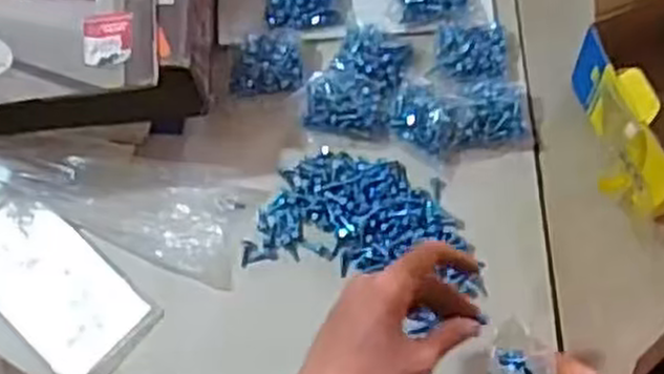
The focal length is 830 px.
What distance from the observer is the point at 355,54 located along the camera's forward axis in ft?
2.33

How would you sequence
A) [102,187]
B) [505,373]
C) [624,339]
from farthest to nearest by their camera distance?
[102,187], [624,339], [505,373]

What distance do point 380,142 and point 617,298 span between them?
0.767 ft

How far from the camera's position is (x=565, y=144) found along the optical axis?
68.9cm

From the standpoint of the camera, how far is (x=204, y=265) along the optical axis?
0.68 meters

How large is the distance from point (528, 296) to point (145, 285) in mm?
306

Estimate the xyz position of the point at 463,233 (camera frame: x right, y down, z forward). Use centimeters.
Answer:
(10.8, 3.8, 67.0)

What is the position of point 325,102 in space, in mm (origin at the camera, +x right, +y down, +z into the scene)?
(-5, -71, 696)

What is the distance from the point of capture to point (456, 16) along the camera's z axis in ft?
2.35

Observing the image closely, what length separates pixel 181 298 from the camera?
679mm

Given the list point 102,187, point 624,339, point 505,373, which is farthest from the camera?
point 102,187

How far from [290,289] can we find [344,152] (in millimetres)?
123

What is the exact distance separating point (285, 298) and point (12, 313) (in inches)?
8.26

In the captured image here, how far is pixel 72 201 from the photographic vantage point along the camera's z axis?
0.66 metres

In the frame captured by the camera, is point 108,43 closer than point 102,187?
Yes

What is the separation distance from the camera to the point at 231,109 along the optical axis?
72.2 cm

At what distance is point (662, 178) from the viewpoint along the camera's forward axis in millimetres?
597

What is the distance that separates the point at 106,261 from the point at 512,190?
0.33m

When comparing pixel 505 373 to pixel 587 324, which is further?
pixel 587 324

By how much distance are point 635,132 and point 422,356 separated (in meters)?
0.24

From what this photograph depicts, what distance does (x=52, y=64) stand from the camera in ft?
2.07

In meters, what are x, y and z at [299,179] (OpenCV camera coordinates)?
(-0.026, -0.007, 0.695)
